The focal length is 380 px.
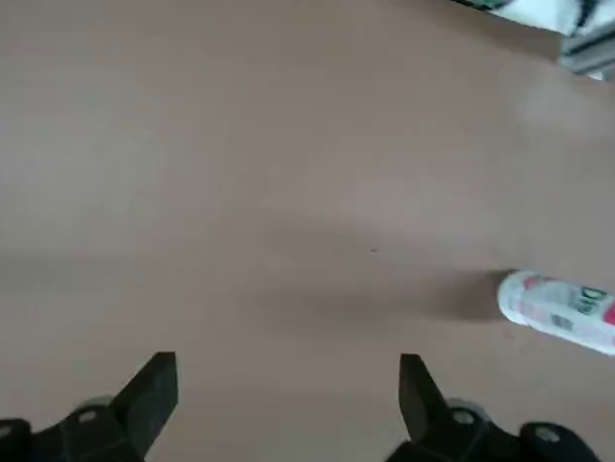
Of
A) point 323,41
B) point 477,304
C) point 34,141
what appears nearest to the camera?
point 34,141

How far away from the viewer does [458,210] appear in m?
0.459

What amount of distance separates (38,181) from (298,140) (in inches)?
9.97

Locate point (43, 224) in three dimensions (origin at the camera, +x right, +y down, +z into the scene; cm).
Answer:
(-25.1, -0.6, 36.4)

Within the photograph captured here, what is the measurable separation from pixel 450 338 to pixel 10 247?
485mm

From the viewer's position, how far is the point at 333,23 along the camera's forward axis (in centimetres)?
41.0

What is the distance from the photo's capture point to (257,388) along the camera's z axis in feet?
1.381

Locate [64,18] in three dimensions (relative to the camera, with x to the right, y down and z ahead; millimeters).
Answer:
(-225, -197, 356)

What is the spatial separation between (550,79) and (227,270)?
458 millimetres

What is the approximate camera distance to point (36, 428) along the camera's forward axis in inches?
14.77

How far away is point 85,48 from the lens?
0.361m

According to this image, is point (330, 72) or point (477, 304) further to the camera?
point (477, 304)

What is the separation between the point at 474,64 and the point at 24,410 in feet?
1.994

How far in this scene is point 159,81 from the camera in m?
0.377

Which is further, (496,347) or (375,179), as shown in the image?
(496,347)

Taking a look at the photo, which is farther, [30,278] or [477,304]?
[477,304]

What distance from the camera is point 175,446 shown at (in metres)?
0.406

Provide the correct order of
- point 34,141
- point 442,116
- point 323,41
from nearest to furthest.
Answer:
point 34,141 < point 323,41 < point 442,116

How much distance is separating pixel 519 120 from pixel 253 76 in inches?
12.87

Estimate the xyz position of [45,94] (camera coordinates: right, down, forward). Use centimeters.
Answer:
(-24.3, -12.7, 35.7)

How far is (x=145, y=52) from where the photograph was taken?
0.372 m

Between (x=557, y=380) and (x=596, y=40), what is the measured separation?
1.406 feet

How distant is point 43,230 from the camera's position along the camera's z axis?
0.364 m
